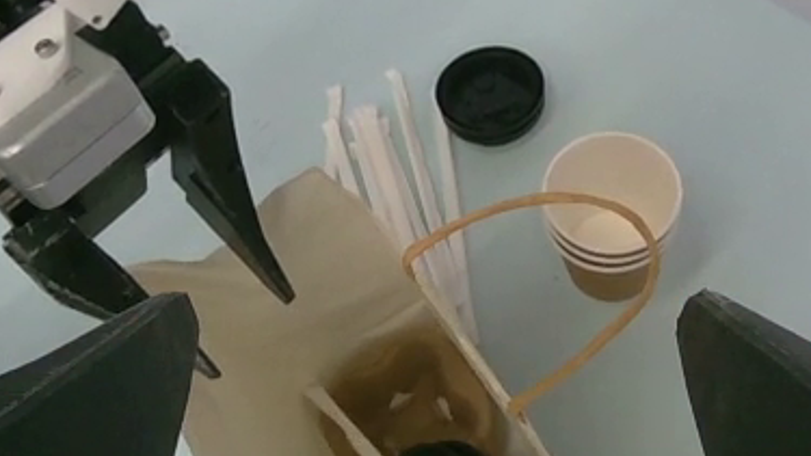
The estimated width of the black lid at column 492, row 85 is nine centimetres.
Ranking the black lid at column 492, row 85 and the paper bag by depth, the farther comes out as the black lid.
